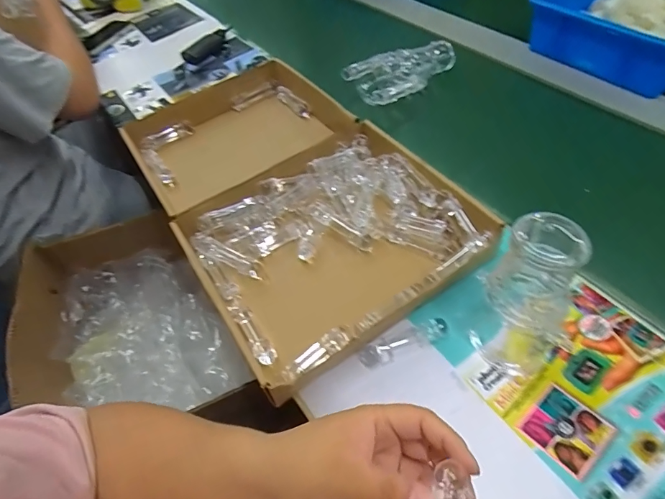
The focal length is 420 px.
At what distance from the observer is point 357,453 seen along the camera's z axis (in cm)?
26.3

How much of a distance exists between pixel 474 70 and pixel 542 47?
197mm

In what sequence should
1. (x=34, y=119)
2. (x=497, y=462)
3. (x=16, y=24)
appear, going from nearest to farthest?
(x=497, y=462), (x=34, y=119), (x=16, y=24)

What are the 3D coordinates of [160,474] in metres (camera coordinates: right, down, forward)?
(-0.119, 0.156, 0.294)

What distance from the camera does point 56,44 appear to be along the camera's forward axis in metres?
0.932

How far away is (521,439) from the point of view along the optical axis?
0.386 metres

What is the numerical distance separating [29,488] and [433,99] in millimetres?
716

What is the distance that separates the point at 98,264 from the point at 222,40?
55.6 cm

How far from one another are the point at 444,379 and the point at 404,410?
0.575 feet

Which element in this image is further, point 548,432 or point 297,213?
point 297,213

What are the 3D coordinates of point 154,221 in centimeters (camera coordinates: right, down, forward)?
(-34.3, -5.5, 81.2)

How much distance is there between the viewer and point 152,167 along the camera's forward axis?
2.314 ft

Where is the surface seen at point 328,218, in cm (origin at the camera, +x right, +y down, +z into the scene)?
(-0.5, -4.1, 54.8)

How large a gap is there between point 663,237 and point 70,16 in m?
1.460

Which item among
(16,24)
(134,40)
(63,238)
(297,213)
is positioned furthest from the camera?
(134,40)

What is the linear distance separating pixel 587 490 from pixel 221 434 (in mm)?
310

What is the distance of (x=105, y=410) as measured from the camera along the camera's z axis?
1.198 feet

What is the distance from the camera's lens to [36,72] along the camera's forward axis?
694 mm

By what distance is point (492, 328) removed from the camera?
45.9 cm

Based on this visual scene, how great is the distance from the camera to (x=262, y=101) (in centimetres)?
79.7

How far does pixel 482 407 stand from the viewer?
40.9 cm

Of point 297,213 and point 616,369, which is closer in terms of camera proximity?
point 616,369
